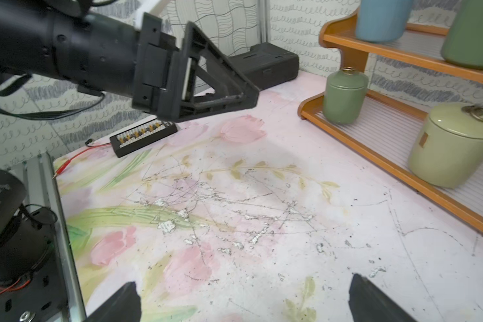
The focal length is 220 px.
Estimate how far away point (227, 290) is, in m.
0.266
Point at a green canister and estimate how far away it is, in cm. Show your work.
Pixel: (347, 82)
Edges: (324, 92), (363, 98)
Apparent size = √((363 - 324)² + (98 - 92)²) = 39 px
Physical size ≈ 7.1 cm
Depth = focal length × physical size / apparent size = 220 × 7.1 / 39 = 40.1 cm
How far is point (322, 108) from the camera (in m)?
0.470
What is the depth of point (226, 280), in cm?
27.4
